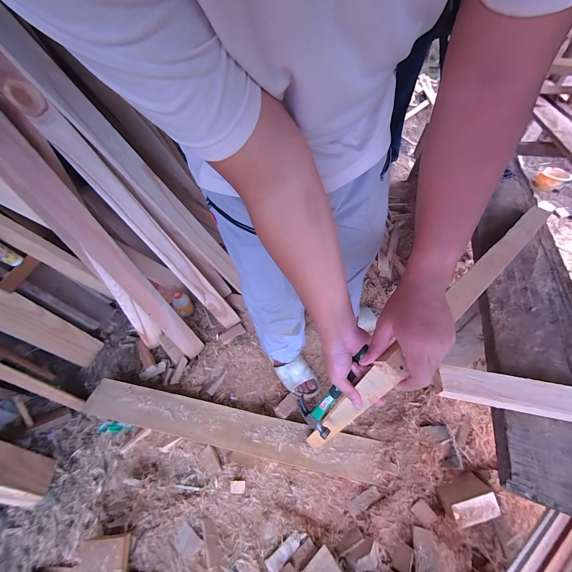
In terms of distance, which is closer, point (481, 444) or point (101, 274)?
point (481, 444)

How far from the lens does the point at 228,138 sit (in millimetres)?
219

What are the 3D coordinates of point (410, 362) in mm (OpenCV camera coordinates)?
(156, 96, 310)

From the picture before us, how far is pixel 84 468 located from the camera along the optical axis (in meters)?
0.820

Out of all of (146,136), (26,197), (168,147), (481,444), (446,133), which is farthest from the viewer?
(168,147)

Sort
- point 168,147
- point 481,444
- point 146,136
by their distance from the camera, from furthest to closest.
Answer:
point 168,147, point 146,136, point 481,444

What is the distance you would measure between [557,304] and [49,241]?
1507 mm

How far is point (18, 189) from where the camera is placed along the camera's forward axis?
0.791 meters

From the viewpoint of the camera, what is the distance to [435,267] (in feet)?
1.091

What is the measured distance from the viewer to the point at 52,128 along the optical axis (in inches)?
28.58

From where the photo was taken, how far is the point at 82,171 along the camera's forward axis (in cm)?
77.5

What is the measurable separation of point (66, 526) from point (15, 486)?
18.8cm

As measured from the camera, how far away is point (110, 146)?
79.1 centimetres

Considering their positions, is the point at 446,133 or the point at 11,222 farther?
the point at 11,222

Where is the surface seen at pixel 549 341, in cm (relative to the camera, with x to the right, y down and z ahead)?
(42.5, 8.9, 39.8)

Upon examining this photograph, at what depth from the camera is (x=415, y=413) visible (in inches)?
31.90

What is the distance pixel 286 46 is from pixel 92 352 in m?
1.218

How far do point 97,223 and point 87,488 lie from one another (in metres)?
0.859

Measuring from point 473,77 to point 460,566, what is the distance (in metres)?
1.019

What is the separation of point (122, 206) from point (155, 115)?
77.0cm

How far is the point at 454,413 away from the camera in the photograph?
0.768m

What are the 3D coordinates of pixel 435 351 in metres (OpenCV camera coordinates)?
(0.185, 0.081, 0.306)
